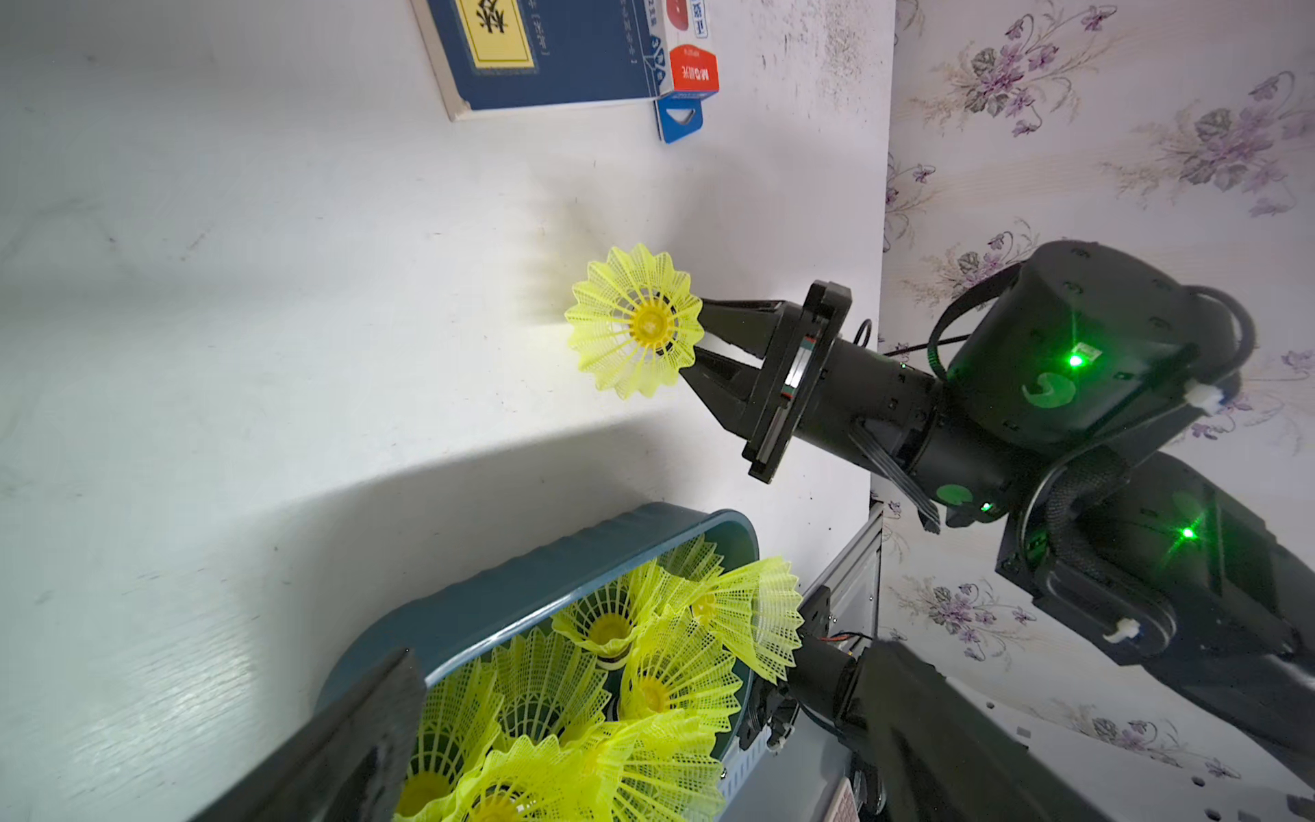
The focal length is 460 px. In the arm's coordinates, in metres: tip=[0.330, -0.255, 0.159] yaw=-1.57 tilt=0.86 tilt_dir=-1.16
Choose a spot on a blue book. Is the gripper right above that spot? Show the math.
Blue book: pixel (514, 53)
Going straight down, the gripper lands at: (399, 496)
Error right in the picture ~ 0.054 m
Error up in the picture ~ 0.172 m
Picture right, in the arm's axes = (cos(yaw), sin(yaw)) = (cos(-1.57), sin(-1.57)) = (0.001, -1.000)
Picture up, in the arm's axes = (-sin(yaw), cos(yaw)) = (1.000, 0.001)
Move = error right * picture right + error up * picture up = 0.054 * (0.001, -1.000) + 0.172 * (1.000, 0.001) = (0.172, -0.054) m
Goal = tip + move = (0.330, -0.255) + (0.172, -0.054) = (0.502, -0.309) m
Length of the move = sqrt(0.172**2 + (-0.054)**2) = 0.180 m
Lined up (within 0.02 m)? 0.180 >= 0.02, so no
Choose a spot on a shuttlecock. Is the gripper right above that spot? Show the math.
Shuttlecock: pixel (632, 318)
Going straight down, the gripper lands at: (399, 496)
Error right in the picture ~ 0.096 m
Error up in the picture ~ 0.069 m
Picture right, in the arm's axes = (cos(yaw), sin(yaw)) = (cos(-1.57), sin(-1.57)) = (0.001, -1.000)
Picture up, in the arm's axes = (-sin(yaw), cos(yaw)) = (1.000, 0.001)
Move = error right * picture right + error up * picture up = 0.096 * (0.001, -1.000) + 0.069 * (1.000, 0.001) = (0.069, -0.096) m
Goal = tip + move = (0.330, -0.255) + (0.069, -0.096) = (0.399, -0.351) m
Length of the move = sqrt(0.069**2 + (-0.096)**2) = 0.118 m
Lined up (within 0.02 m)? 0.118 >= 0.02, so no
